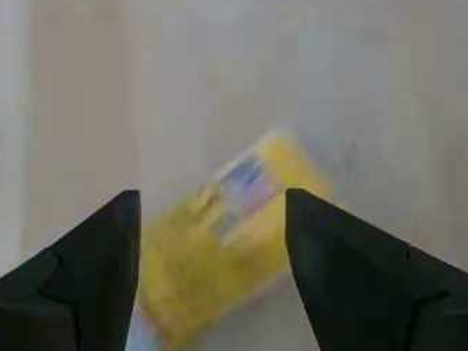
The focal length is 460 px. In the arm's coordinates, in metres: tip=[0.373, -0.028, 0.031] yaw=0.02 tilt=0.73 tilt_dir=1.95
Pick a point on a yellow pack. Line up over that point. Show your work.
Yellow pack: pixel (215, 256)
Where the gripper would land: (230, 218)
Offset right in the picture ≈ -0.005 m
Offset up in the picture ≈ -0.011 m
Picture right, in the arm's axes = (cos(yaw), sin(yaw)) = (cos(0.02), sin(0.02)) = (1.000, 0.020)
Picture up, in the arm's axes = (-sin(yaw), cos(yaw)) = (-0.020, 1.000)
Move = offset right × picture right + offset up × picture up = -0.005 × (1.000, 0.020) + (-0.011) × (-0.020, 1.000) = (-0.005, -0.011) m
Target = tip + move = (0.373, -0.028) + (-0.005, -0.011) = (0.368, -0.039) m
Distance to move = √((-0.005)² + (-0.011)²) = 0.012 m
Lined up before the move (within 0.02 m)? 0.012 < 0.02, so yes
